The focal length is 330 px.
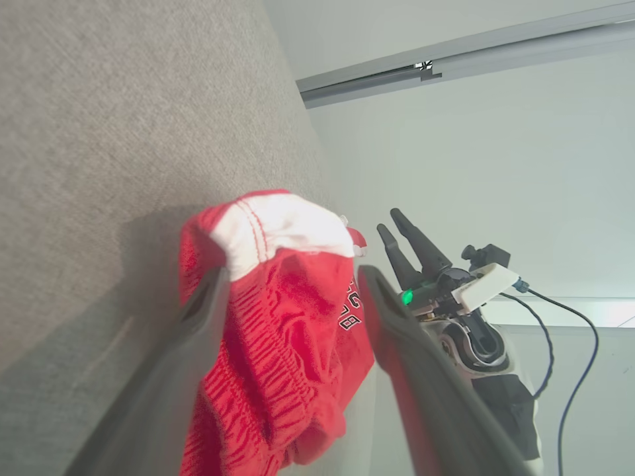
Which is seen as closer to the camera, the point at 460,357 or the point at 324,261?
the point at 324,261

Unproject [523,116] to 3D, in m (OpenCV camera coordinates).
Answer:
(0.373, -0.220, 0.598)

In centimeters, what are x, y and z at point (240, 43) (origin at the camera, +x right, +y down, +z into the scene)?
(-4.5, -11.5, 18.7)

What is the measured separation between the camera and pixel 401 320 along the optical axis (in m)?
0.080

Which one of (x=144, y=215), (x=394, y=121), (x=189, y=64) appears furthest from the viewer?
(x=394, y=121)

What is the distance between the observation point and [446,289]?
321 mm

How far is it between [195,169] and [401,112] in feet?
1.852

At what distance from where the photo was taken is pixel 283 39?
0.517 metres

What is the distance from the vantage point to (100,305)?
9.9cm

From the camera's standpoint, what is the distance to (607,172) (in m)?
0.684

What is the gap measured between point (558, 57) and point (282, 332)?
24.59 inches

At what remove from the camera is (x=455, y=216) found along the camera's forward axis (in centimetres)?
88.7

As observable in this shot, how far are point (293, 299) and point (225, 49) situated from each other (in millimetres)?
139

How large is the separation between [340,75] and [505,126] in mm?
325

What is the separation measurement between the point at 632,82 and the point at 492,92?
0.679 feet

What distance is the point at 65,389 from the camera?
90 millimetres

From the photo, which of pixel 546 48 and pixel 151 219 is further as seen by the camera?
pixel 546 48

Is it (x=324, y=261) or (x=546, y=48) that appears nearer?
(x=324, y=261)

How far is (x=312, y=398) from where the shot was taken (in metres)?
0.125

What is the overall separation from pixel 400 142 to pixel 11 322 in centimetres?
69.4

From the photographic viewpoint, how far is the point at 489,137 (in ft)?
2.122

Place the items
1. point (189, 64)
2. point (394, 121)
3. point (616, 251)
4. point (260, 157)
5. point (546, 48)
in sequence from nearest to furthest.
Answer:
point (189, 64), point (260, 157), point (546, 48), point (394, 121), point (616, 251)

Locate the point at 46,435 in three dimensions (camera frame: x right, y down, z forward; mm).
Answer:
(-76, 55, 85)
